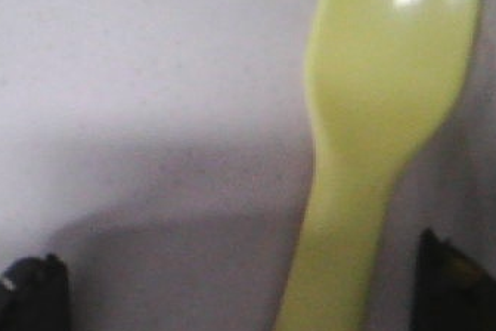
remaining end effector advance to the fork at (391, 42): 0.6 inches
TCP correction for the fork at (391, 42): right 0.9 inches, up 1.6 inches
